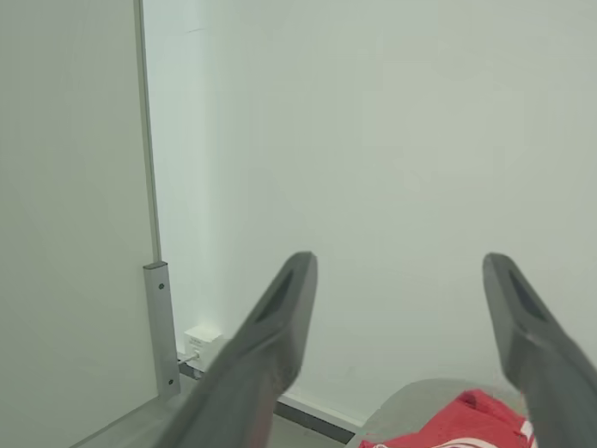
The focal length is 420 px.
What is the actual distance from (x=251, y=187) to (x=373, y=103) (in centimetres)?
31.5

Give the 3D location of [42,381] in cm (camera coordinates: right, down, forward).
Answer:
(-42.8, 26.7, 76.5)

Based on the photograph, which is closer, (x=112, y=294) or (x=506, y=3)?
(x=506, y=3)

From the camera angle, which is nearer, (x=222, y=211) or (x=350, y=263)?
(x=350, y=263)

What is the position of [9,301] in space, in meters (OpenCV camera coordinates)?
(-0.439, 0.120, 0.714)

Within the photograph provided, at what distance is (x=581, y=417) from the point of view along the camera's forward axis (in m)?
0.059

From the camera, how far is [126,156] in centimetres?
82.3

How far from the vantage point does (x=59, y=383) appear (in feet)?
2.579

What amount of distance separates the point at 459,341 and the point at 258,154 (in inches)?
20.76

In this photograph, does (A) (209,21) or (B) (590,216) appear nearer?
(B) (590,216)

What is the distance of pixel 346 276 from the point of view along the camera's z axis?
78.7cm

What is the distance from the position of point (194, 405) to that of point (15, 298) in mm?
775

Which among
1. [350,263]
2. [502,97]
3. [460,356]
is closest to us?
[502,97]

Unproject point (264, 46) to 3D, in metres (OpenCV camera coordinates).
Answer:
(-0.060, -0.334, 0.831)

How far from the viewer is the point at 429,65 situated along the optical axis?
2.124 feet

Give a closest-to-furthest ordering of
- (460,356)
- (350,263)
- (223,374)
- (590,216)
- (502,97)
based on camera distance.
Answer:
(223,374) < (590,216) < (502,97) < (460,356) < (350,263)

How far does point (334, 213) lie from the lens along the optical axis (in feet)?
2.581

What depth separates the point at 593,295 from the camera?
0.533m

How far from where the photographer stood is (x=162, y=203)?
0.898 metres

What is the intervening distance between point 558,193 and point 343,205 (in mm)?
367

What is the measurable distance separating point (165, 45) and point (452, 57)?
527 millimetres

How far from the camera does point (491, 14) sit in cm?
58.4

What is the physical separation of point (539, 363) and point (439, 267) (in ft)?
2.073
